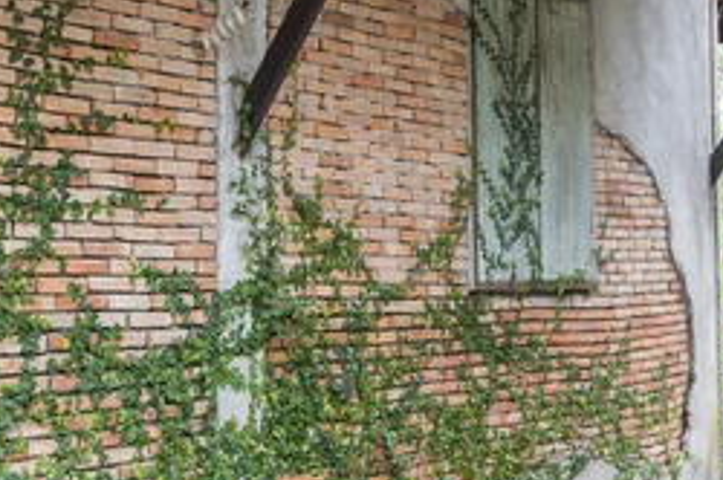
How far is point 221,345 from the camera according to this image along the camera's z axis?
4353 millimetres

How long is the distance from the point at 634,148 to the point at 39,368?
13.9ft

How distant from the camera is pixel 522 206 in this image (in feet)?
19.9

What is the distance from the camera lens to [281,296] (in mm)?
4592

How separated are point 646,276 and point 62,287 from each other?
13.6ft

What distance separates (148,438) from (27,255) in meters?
0.78

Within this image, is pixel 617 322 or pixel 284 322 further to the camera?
pixel 617 322

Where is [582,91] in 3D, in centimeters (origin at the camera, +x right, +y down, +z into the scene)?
(111, -76, 661)

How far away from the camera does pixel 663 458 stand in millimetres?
7166

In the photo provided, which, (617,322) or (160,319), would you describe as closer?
(160,319)

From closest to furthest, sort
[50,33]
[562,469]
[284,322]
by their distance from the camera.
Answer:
[50,33], [284,322], [562,469]

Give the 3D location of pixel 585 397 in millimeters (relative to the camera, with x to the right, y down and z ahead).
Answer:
(1071, 760, 6475)

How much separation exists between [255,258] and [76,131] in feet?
3.03

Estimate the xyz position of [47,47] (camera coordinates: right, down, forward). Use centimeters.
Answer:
(-95, -59, 375)

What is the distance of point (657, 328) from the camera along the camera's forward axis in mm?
7269

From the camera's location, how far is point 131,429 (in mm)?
4016

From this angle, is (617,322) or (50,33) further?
(617,322)

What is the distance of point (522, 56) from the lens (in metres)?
6.10

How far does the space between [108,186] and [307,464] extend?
4.53 ft

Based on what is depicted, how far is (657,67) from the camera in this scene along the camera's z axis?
7.36 metres

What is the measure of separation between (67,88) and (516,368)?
287cm

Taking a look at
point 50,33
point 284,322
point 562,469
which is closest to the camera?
point 50,33

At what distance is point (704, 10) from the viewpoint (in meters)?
7.92
